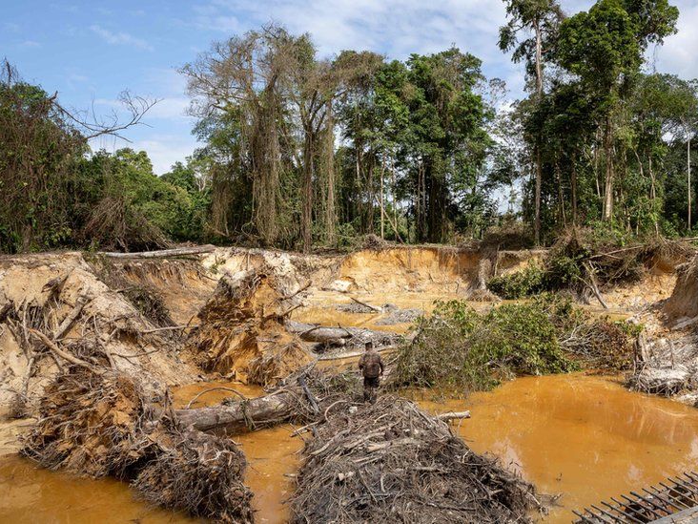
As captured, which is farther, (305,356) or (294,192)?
(294,192)

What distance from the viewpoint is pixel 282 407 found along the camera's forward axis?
804 centimetres

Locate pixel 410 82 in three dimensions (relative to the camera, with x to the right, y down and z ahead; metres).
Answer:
(3.56, -10.28, 29.11)

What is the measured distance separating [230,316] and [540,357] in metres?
6.89

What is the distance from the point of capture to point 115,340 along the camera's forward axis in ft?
32.2

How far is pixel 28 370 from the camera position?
877 cm

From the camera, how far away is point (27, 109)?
1370 centimetres

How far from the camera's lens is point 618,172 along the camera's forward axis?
22.9m

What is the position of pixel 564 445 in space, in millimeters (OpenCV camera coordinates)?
(3183, 2709, 7337)

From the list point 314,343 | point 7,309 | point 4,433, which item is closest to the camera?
point 4,433

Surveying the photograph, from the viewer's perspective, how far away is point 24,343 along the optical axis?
29.8 feet

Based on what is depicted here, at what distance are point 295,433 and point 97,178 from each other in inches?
538

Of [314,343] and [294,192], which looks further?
[294,192]

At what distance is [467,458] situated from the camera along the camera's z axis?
17.2 feet

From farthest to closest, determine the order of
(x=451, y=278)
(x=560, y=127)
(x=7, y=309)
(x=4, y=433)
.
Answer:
(x=451, y=278)
(x=560, y=127)
(x=7, y=309)
(x=4, y=433)

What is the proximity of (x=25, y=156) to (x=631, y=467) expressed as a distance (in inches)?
570

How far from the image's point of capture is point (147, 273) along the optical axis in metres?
16.5

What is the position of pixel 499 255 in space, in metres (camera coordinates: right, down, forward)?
(6.94, -0.31, 23.11)

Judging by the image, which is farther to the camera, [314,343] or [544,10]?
[544,10]

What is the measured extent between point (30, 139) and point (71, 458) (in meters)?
9.81

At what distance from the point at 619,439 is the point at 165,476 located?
20.9 feet

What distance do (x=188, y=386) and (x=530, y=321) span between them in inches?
291

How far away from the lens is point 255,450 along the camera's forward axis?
729 centimetres
